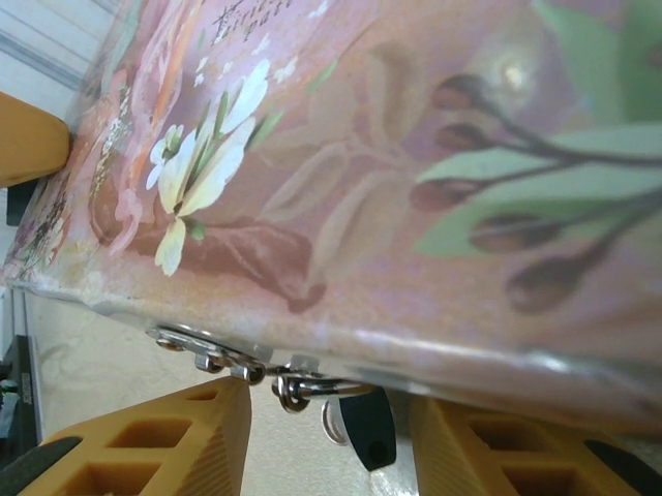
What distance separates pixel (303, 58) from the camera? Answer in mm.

About 50 mm from the camera.

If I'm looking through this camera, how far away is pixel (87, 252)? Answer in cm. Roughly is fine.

I'd estimate 8 cm.

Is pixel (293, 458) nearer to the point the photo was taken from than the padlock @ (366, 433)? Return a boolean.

False

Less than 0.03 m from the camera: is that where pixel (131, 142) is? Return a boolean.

False

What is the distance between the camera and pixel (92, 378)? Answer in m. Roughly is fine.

It's 0.27 m away.

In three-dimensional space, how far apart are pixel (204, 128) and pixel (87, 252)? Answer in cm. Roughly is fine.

About 4 cm.

